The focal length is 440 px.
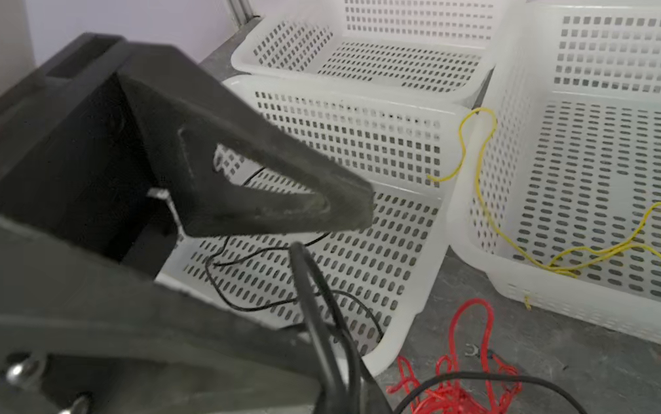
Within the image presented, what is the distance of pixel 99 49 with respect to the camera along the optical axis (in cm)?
13.1

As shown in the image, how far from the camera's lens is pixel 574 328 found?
14.95 inches

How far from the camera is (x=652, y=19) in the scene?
1.445ft

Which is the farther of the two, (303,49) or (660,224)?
(303,49)

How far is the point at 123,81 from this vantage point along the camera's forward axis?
12.7 centimetres

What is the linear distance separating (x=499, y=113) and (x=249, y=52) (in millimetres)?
366

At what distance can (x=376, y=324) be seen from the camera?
1.386 ft

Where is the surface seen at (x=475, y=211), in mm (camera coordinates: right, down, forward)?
(122, 2, 366)

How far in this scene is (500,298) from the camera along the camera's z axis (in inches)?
16.17

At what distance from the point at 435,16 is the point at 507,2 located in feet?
0.355

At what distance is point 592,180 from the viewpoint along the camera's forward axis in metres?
0.447

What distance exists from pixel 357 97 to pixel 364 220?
1.181 ft

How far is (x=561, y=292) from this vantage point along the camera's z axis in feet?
0.957

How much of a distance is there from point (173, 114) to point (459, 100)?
1.179 feet

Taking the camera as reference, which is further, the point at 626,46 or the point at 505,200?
the point at 626,46

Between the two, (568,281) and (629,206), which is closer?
(568,281)

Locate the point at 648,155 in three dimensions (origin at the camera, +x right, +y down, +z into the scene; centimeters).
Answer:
(33.3, -5.2, 44.6)

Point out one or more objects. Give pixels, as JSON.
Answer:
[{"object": "black cable", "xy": [527, 382]}]
